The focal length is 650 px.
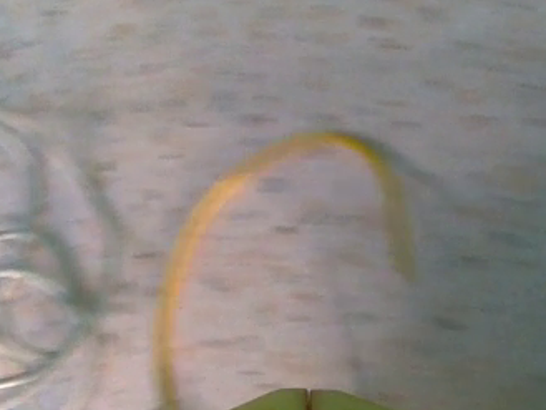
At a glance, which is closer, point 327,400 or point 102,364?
point 327,400

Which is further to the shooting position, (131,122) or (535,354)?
(131,122)

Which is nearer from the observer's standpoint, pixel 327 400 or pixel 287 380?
pixel 327 400

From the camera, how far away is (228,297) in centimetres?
11.9

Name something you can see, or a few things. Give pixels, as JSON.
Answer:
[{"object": "yellow cable", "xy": [249, 173]}]

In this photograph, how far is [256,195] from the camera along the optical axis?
4.61 inches

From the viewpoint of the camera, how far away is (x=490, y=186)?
0.311 ft

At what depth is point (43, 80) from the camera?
0.151m

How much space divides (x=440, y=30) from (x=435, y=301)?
42mm

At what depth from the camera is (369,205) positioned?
10.5 centimetres

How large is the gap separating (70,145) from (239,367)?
0.208 feet

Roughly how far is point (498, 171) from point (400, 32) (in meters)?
0.028

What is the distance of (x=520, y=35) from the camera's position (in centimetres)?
9.4

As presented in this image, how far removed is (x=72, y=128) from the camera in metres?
0.145

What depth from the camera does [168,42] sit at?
13.1cm

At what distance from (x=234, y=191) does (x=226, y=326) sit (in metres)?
0.024

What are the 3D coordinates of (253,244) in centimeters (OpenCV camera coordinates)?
(-0.3, 0.7, 11.7)

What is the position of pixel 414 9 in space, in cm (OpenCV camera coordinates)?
(2.3, -3.2, 10.3)
